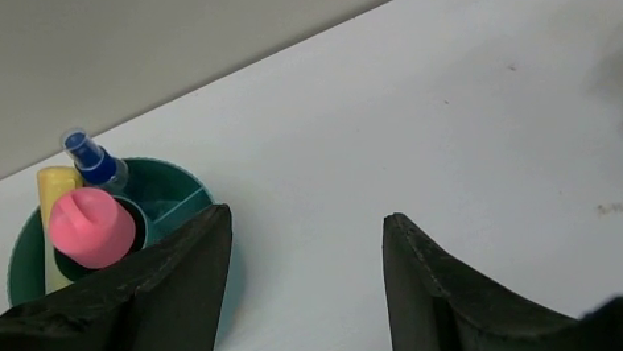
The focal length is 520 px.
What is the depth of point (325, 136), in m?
0.498
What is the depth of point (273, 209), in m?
0.463
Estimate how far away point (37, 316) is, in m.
0.071
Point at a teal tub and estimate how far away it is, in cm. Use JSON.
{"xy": [25, 263], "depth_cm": 35.6}
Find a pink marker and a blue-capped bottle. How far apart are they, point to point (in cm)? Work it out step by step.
Pink marker: at (91, 226), depth ≈ 29.5 cm
Blue-capped bottle: at (91, 161), depth ≈ 33.3 cm
Offset in the image plane ≈ 4.1 cm
Depth offset = 33.3 - 29.5 = 3.8 cm
Distance = √(offset in the image plane² + depth offset²) = √(4.1² + 3.8²) = 5.6 cm
